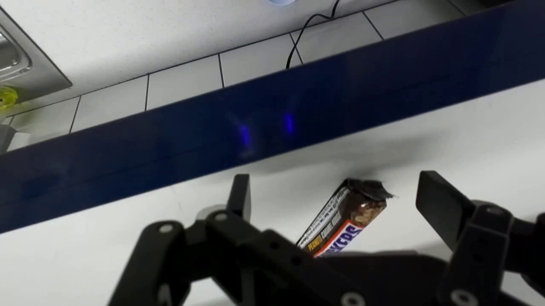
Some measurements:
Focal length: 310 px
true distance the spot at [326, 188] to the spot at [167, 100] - 65.5 cm
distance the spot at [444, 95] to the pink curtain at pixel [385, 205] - Not visible
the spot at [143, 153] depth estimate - 20.4 cm
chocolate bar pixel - [340, 225]
